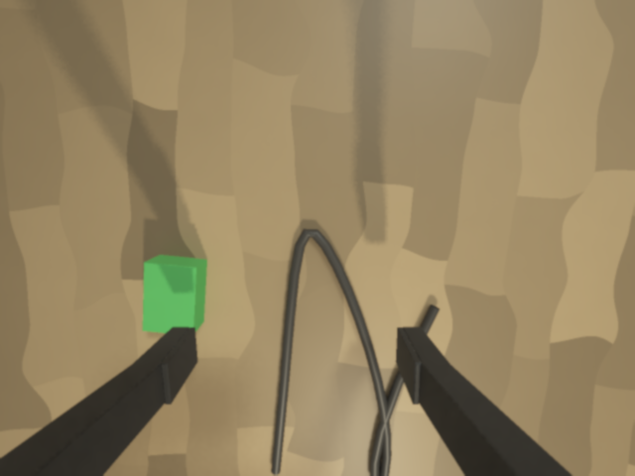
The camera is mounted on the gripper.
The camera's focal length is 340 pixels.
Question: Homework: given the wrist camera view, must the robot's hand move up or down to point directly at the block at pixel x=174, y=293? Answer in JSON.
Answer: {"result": "up"}

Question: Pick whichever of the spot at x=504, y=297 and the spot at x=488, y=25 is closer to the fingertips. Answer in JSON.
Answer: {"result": "spot at x=504, y=297"}

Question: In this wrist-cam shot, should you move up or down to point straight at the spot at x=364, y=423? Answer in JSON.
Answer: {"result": "down"}

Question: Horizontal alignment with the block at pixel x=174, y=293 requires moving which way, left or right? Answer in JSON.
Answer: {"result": "left"}

